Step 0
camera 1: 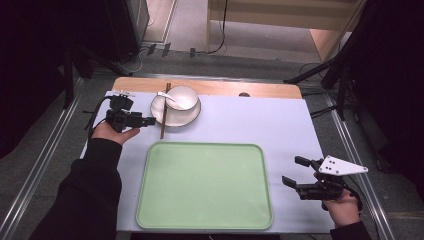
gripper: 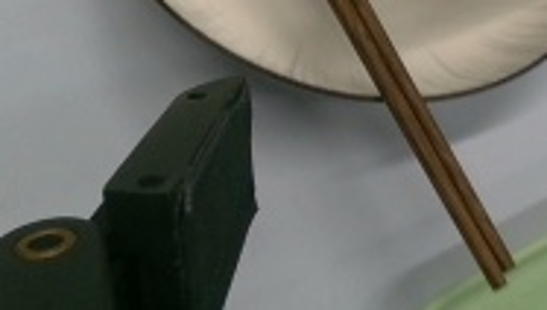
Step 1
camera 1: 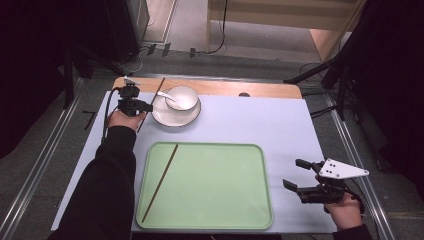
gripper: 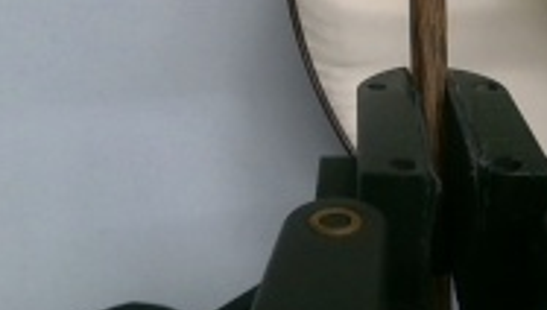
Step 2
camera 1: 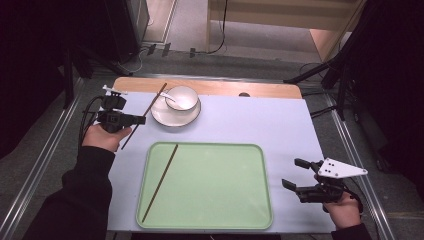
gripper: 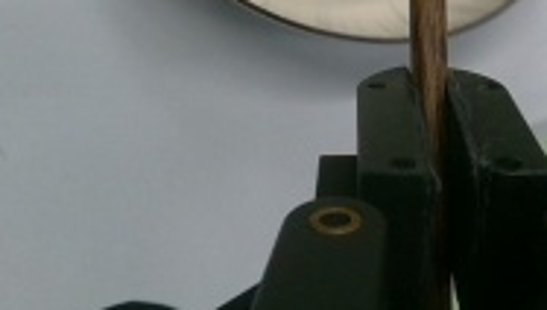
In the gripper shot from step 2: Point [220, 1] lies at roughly 23.9 centimeters from the camera.
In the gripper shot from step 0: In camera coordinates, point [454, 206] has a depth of 16.9 centimeters.
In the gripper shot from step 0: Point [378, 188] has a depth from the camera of 20.7 centimeters.
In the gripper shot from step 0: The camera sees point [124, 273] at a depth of 7.9 centimeters.
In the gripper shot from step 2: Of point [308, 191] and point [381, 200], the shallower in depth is point [381, 200].
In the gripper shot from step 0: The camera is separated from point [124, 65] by 21.1 centimeters.
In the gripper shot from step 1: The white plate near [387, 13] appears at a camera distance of 16.6 centimeters.
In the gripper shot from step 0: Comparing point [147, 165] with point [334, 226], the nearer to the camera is point [147, 165].
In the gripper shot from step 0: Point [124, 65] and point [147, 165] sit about 13.6 centimeters from each other.
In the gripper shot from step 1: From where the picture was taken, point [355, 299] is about 6.3 centimeters away.
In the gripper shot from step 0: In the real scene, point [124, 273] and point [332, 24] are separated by 15.3 centimeters, point to point.
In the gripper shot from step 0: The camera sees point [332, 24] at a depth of 21.6 centimeters.
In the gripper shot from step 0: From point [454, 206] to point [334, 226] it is 4.4 centimeters.
